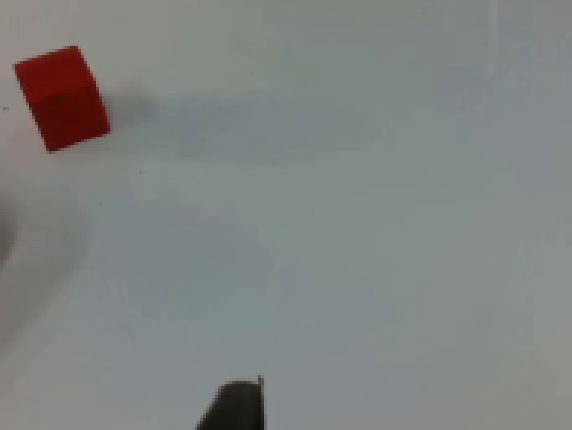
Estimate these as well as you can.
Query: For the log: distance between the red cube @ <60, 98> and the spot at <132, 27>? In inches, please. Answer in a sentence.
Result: The actual distance between the red cube @ <60, 98> and the spot at <132, 27> is close to 6.0 in.
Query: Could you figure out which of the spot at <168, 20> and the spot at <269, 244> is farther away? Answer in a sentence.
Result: Measured from the camera, the farther of the spot at <168, 20> and the spot at <269, 244> is the spot at <168, 20>.
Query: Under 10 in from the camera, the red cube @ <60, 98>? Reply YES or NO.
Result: NO
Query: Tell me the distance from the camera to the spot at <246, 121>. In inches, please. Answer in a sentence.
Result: The camera sees the spot at <246, 121> at a depth of 22.7 in.
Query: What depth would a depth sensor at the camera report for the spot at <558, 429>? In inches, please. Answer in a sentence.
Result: The range from the camera to the spot at <558, 429> is 15.8 in.
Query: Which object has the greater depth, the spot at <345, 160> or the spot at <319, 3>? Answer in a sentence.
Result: Of the spot at <345, 160> and the spot at <319, 3>, the one with the larger depth is the spot at <319, 3>.
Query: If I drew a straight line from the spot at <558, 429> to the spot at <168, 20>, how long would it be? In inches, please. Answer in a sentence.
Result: The spot at <168, 20> lies at a distance from the spot at <558, 429> of about 18.1 in.
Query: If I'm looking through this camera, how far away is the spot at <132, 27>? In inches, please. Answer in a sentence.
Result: Relative to the camera, the spot at <132, 27> sits at a depth of 26.1 in.
